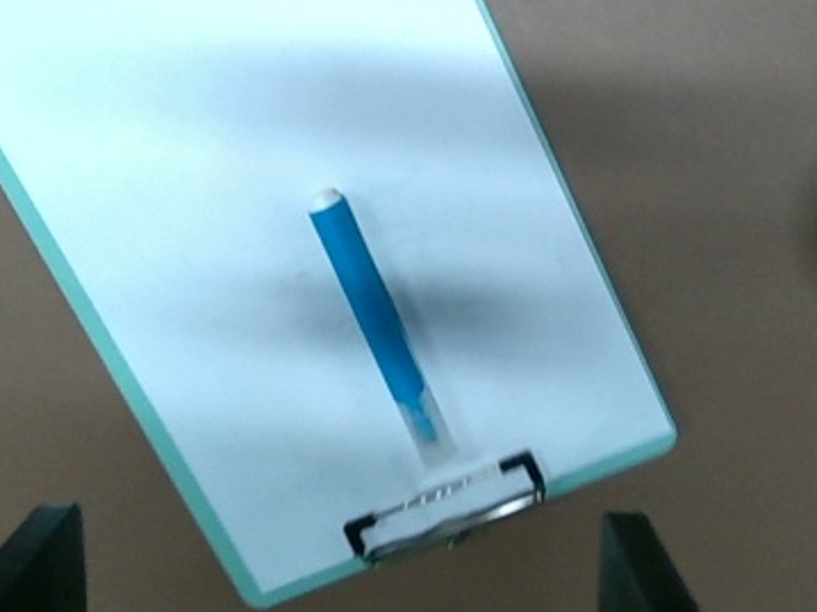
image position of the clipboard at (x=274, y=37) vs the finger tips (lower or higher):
Higher.
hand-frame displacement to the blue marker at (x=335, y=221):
1 inch left, 1 inch up and 8 inches forward.
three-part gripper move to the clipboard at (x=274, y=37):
2 inches left, 4 inches up and 8 inches forward.
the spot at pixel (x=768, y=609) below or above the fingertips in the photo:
Below.
